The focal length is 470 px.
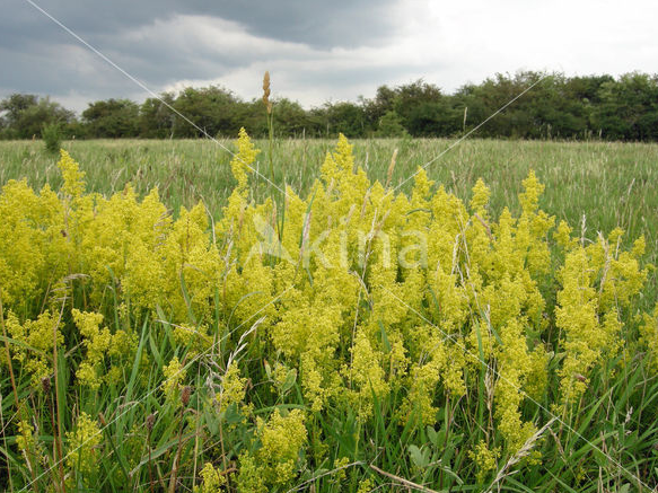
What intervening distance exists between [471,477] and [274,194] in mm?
3006

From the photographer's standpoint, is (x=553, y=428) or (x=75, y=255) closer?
(x=553, y=428)

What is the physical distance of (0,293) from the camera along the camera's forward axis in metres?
2.18

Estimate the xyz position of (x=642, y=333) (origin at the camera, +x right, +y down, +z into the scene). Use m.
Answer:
(1.77, 0.49, 2.64)

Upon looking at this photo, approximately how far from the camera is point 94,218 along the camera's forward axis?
10.5ft

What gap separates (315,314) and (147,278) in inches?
36.4

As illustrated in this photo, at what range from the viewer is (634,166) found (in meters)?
9.86

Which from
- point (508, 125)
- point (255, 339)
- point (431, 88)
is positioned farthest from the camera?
point (431, 88)

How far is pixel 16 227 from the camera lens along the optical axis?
2.62m

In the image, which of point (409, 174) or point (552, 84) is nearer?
point (409, 174)

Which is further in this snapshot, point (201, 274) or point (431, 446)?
point (201, 274)

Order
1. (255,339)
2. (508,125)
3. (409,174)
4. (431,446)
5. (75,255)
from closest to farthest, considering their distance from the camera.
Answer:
1. (431,446)
2. (255,339)
3. (75,255)
4. (409,174)
5. (508,125)

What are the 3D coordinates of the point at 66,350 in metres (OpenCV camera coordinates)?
(-1.38, 0.54, 2.51)

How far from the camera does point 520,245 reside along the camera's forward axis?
3167 millimetres

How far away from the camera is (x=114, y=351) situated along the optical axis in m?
2.19

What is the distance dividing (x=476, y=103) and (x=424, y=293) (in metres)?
39.2

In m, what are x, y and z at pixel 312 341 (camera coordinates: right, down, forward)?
(-0.07, 0.41, 2.05)

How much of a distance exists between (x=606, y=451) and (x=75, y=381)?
243cm

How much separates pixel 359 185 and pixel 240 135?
0.93 metres

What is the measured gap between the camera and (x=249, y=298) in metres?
2.39

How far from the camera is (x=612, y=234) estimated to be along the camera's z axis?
3.47 m

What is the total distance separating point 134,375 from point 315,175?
16.5 feet

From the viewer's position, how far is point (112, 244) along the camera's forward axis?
2895mm
